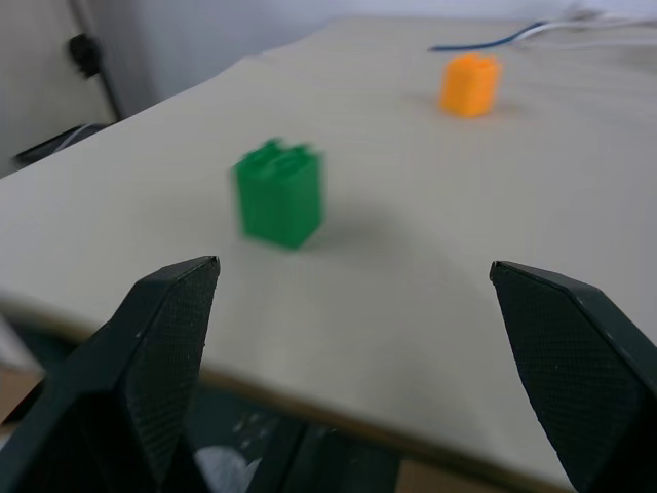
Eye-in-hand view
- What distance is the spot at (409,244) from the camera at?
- 189 mm
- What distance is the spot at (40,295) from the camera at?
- 178 mm
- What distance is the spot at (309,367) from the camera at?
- 141 mm
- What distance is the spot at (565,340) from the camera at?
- 73 mm
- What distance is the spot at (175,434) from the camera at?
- 70 mm
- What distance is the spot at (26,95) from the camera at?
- 801 mm
